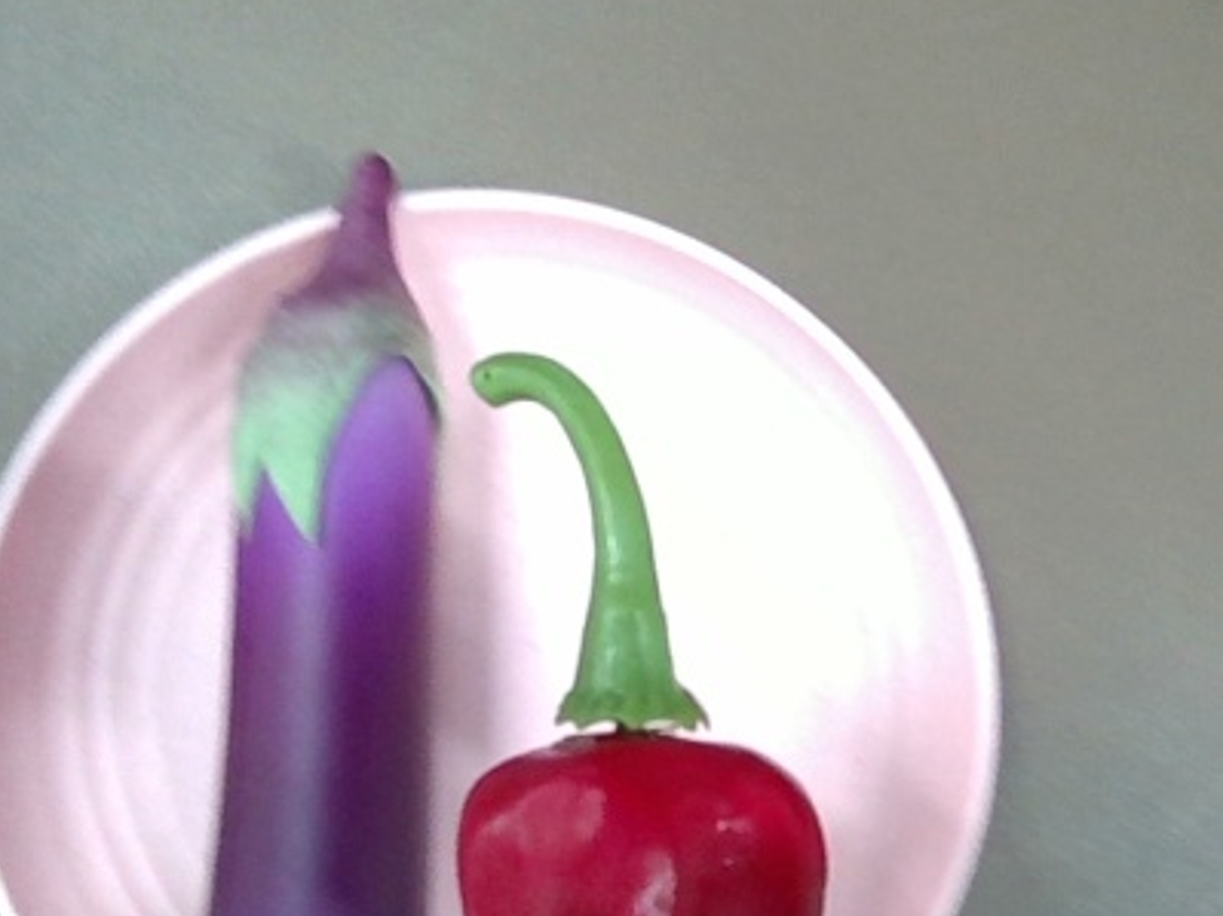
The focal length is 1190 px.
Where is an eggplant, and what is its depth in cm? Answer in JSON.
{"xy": [326, 736], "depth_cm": 20.3}
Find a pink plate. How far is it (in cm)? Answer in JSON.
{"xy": [921, 617], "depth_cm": 24.0}
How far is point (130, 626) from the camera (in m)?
0.242
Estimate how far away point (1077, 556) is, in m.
0.262
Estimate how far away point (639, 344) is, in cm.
24.5
